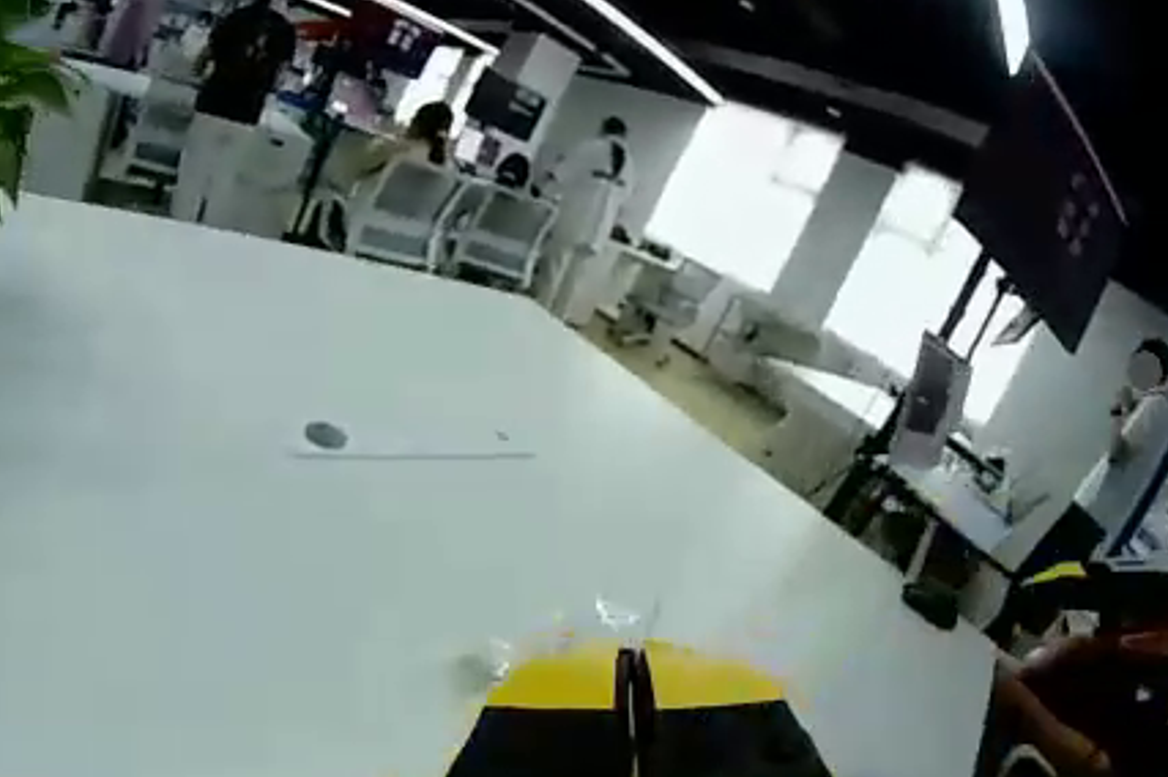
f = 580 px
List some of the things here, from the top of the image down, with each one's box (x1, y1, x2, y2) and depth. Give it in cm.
black monitor: [342, 0, 440, 79], 266.4 cm
black monitor: [955, 55, 1124, 353], 78.8 cm
black monitor: [465, 68, 547, 142], 342.4 cm
white office chair: [345, 159, 462, 271], 251.6 cm
white office chair: [451, 183, 558, 293], 327.2 cm
white office chair: [621, 260, 722, 367], 498.4 cm
white desk: [897, 471, 1012, 583], 93.2 cm
small black object: [903, 583, 957, 629], 68.3 cm
clear plastic wrapper: [460, 599, 659, 689], 33.1 cm

